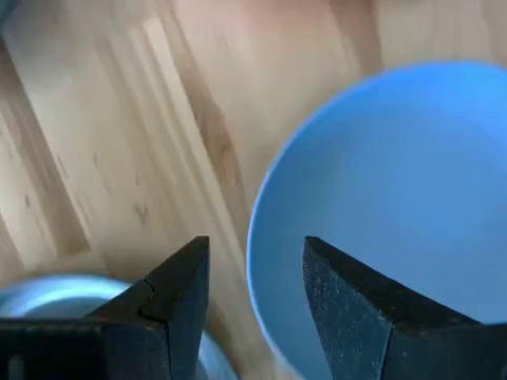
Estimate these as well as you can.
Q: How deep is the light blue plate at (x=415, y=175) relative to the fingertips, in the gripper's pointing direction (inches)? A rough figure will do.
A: About 4 in.
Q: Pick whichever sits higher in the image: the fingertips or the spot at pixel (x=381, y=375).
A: The fingertips are higher in the image.
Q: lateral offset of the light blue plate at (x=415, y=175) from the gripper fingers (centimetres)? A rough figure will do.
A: Should be 10 cm to the right.
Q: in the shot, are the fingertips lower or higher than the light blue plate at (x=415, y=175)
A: In the shot, the fingertips appear lower than the light blue plate at (x=415, y=175).
